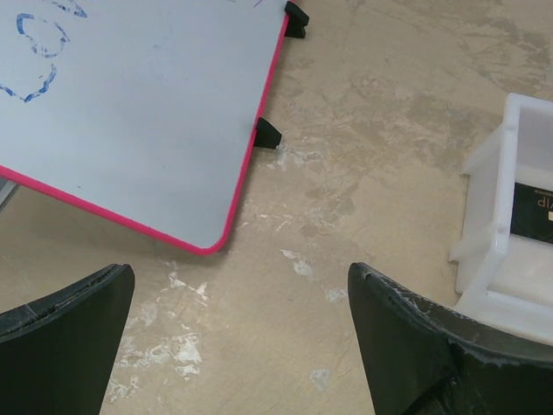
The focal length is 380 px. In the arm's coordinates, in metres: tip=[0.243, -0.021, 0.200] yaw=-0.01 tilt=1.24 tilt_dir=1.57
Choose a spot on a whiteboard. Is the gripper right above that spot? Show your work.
Whiteboard: pixel (89, 93)
Spot straight below the gripper: (251, 325)
Offset right in the image ≈ -0.108 m
Offset up in the image ≈ 0.137 m
Image right, in the arm's axes = (cos(yaw), sin(yaw)) = (cos(-0.01), sin(-0.01)) = (1.000, -0.010)
Image up, in the arm's axes = (-sin(yaw), cos(yaw)) = (0.010, 1.000)
Move = offset right × image right + offset up × image up = -0.108 × (1.000, -0.010) + 0.137 × (0.010, 1.000) = (-0.107, 0.138) m
Goal = tip + move = (0.243, -0.021) + (-0.107, 0.138) = (0.136, 0.117) m
Length of the move = √((-0.107)² + 0.138²) = 0.175 m
Lined up (within 0.02 m)? 0.175 ≥ 0.02, so no
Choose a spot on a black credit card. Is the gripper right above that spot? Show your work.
Black credit card: pixel (539, 223)
Spot straight below the gripper: (251, 325)
Offset right in the image ≈ 0.263 m
Offset up in the image ≈ 0.088 m
Image right, in the arm's axes = (cos(yaw), sin(yaw)) = (cos(-0.01), sin(-0.01)) = (1.000, -0.010)
Image up, in the arm's axes = (-sin(yaw), cos(yaw)) = (0.010, 1.000)
Move = offset right × image right + offset up × image up = 0.263 × (1.000, -0.010) + 0.088 × (0.010, 1.000) = (0.264, 0.085) m
Goal = tip + move = (0.243, -0.021) + (0.264, 0.085) = (0.507, 0.064) m
Length of the move = √(0.264² + 0.085²) = 0.277 m
Lined up (within 0.02 m)? 0.277 ≥ 0.02, so no
